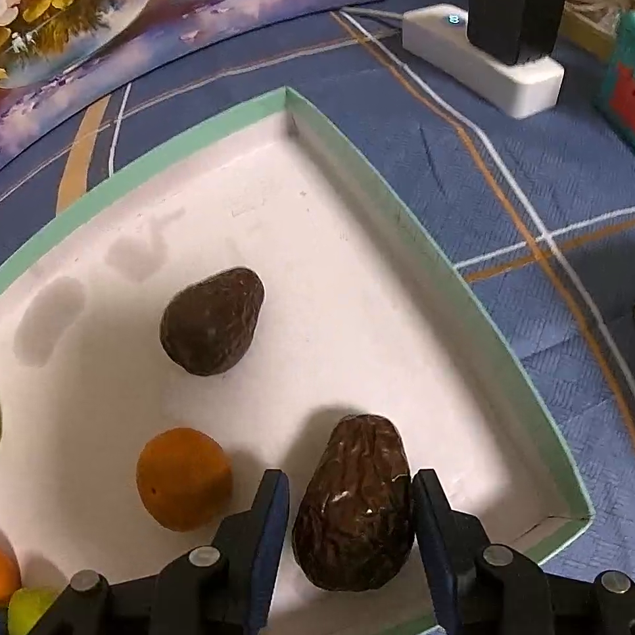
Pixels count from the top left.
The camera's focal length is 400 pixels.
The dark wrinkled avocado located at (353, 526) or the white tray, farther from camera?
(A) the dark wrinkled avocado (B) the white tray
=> B
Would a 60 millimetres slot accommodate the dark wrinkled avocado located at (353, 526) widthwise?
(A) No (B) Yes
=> B
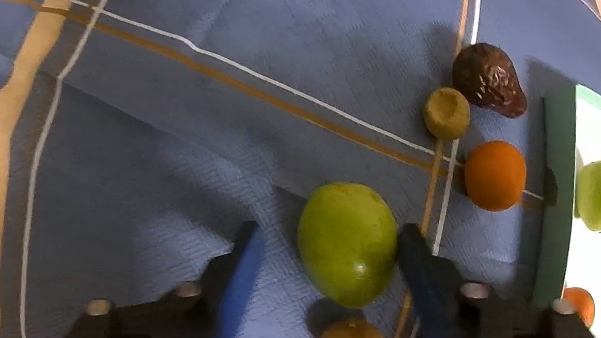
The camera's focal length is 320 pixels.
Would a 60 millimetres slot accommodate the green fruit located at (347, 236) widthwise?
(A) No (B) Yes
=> B
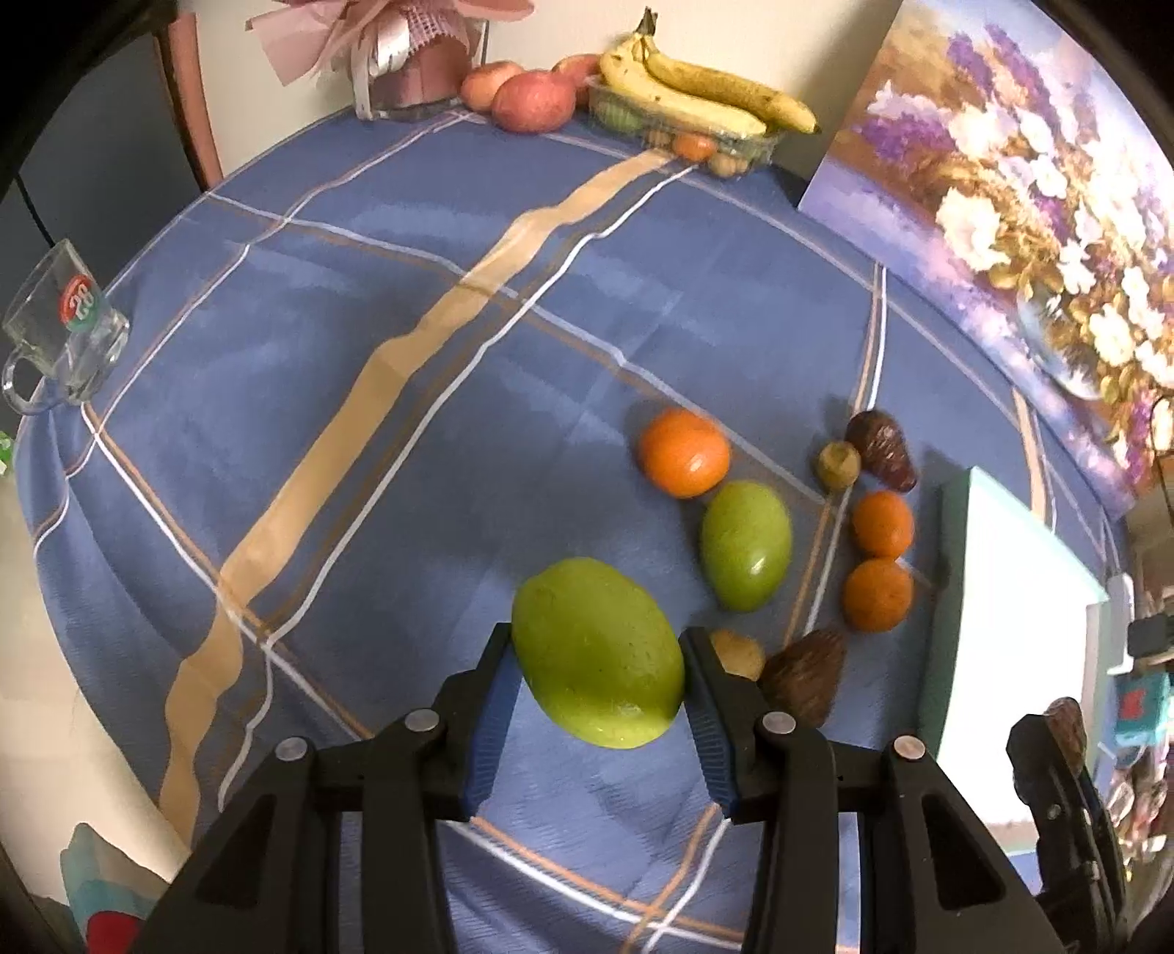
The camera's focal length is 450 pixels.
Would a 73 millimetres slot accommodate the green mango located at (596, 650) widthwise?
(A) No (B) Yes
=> B
